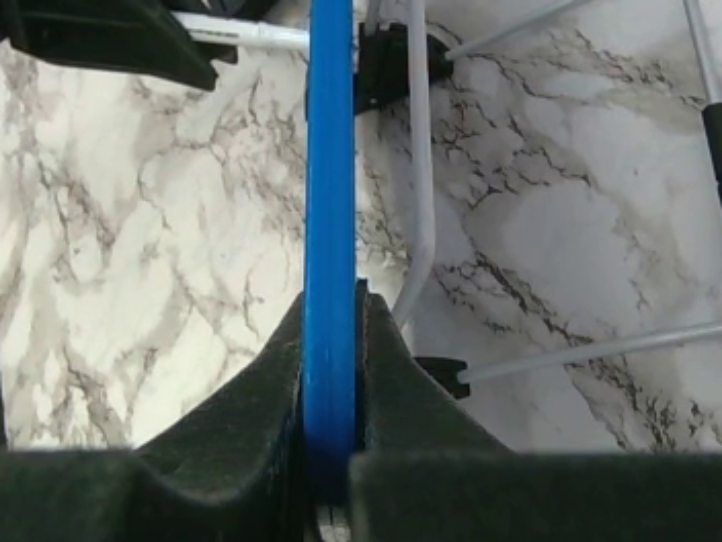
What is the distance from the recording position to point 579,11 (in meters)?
0.320

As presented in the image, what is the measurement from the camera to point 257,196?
1.335 ft

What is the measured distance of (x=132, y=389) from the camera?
1.394 ft

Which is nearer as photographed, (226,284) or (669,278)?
(669,278)

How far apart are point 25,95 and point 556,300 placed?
0.467 metres

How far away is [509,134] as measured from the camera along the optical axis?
12.75 inches

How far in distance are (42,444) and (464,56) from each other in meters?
0.314

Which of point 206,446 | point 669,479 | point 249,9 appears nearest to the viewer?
point 669,479

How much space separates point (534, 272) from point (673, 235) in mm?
52

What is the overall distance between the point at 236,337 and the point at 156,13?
15.5 cm

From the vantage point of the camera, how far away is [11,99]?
23.97 inches

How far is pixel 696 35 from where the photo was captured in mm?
285

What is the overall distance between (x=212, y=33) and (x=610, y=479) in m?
0.307

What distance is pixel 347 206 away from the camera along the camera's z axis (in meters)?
0.102

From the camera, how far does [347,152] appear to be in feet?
0.347

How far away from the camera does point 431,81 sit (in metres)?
0.355

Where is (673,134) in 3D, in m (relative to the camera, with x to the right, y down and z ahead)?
(0.112, -0.049, 0.282)

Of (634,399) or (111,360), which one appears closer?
(634,399)

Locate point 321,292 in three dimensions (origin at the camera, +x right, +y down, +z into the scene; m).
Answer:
(-0.005, 0.002, 0.098)

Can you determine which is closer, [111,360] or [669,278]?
[669,278]

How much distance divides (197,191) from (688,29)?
0.856 ft

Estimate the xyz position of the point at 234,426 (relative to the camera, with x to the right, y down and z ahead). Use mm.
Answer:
(-14, 16, 88)

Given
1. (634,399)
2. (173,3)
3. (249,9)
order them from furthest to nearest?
(249,9)
(173,3)
(634,399)
